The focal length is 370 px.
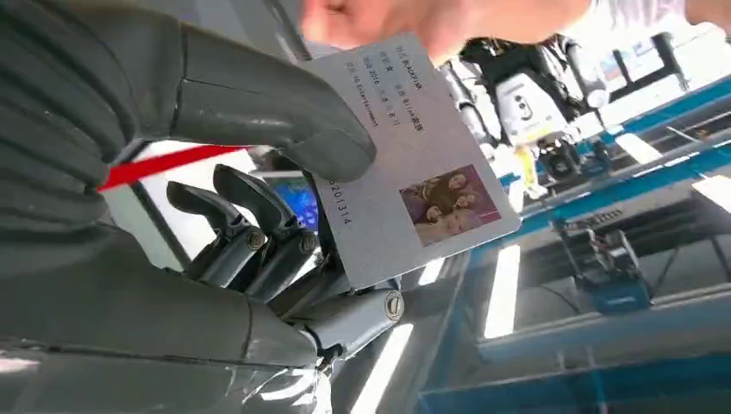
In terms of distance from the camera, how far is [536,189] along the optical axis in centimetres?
195.0

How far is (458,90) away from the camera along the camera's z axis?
81.92 inches

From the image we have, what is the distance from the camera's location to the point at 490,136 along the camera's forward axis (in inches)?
83.15

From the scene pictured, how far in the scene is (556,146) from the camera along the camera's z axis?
197.4 cm
